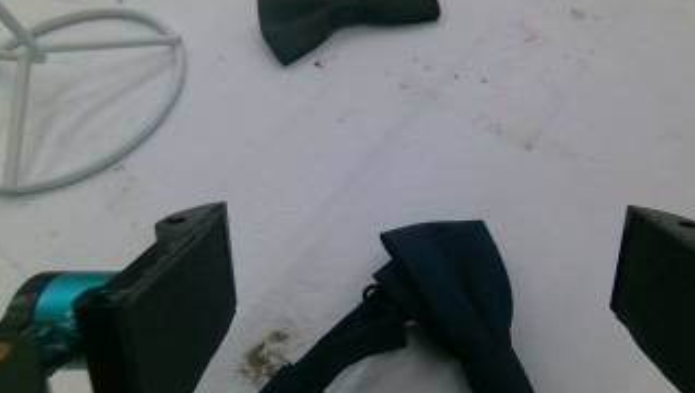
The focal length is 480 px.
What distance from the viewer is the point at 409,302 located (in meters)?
0.159

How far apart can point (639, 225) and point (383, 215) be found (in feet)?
0.404

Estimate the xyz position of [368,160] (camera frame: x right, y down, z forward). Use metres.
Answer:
(0.010, -0.017, 0.221)

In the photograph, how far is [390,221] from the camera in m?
0.203

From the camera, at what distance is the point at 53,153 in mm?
251

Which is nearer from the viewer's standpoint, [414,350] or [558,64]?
[414,350]

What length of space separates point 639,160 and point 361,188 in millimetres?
123

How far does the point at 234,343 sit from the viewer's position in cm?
18.4

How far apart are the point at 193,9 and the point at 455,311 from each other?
0.252 metres

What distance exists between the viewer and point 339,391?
0.169 metres

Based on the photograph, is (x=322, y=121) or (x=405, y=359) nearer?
(x=405, y=359)

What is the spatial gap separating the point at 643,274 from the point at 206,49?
25.8 centimetres

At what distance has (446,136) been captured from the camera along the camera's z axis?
223mm

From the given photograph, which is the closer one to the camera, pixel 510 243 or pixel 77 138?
pixel 510 243

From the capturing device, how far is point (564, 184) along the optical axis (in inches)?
7.89

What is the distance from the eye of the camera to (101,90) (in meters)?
0.273

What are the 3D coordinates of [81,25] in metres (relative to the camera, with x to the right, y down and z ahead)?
(-0.167, -0.108, 0.309)

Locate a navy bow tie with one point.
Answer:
(460, 346)
